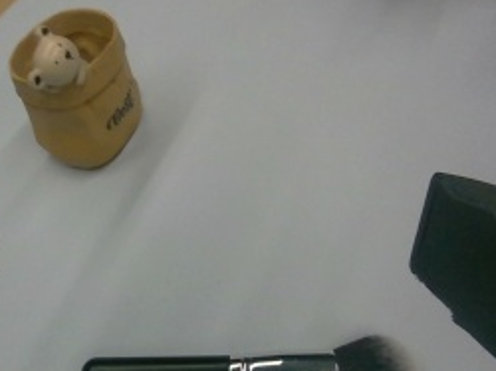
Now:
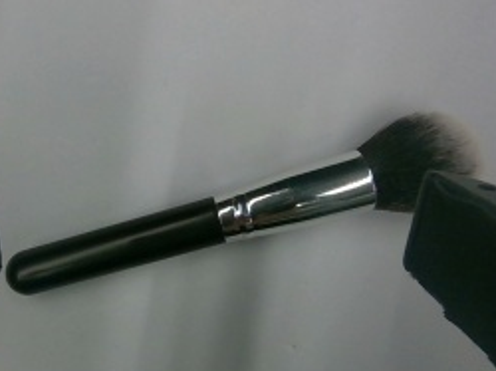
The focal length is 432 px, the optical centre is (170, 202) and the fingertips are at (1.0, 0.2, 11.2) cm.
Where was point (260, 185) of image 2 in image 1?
[262, 355]
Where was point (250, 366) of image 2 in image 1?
out of view
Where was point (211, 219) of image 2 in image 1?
[223, 368]
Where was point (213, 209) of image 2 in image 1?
[227, 362]
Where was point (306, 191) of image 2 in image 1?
[293, 367]
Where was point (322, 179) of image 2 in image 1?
[304, 362]
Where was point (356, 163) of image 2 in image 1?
[331, 357]
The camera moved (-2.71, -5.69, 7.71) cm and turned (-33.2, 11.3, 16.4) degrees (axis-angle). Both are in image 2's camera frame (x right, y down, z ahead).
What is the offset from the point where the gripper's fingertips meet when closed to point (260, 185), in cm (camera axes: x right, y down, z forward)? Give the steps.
Match in image 1: (262, 355)
Lens distortion: small
Without the rotation = (262, 355) rotated by (33.2, -11.3, -16.4) degrees = (175, 80)
Shift in y = 80 - 185 = -105 px
Pixels from centre = 80 - 202 = -122 px
Depth = (focal length * move down - pixels from centre * move ahead) / shift = (432 * (-5.69) - (-122) * 7.71) / (-105) = (-2458.08 - (-940.62)) / (-105) = -1517.46 / (-105) = 14.5 cm
Right of the camera = (x - centre x) * depth / focal length = (260 - 170) * 14.5 / 432 = 3.0 cm
Down from the camera = (y - centre y) * depth / focal length = (185 - 202) * 14.5 / 432 = -0.6 cm
Offset = (right, down, depth) - fingertips = (3.0, -0.6, 14.5) - (1.0, 0.2, 11.2) = (2.0, -0.8, 3.3) cm
Between the fingers? no
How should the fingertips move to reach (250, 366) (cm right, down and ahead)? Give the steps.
Match in image 1: out of view, so can't triangulate
Depth: about 16.1 cm
Right of the camera = (x - centre x) * depth / focal length = (250 - 170) * 16.1 / 432 = 3.0 cm
Down from the camera = (y - centre y) * depth / focal length = (366 - 202) * 16.1 / 432 = 6.1 cm
Offset = (right, down, depth) - fingertips = (3.0, 6.1, 16.1) - (1.0, 0.2, 11.2) = (2.0, 5.9, 4.9) cm
Between the fingers? no
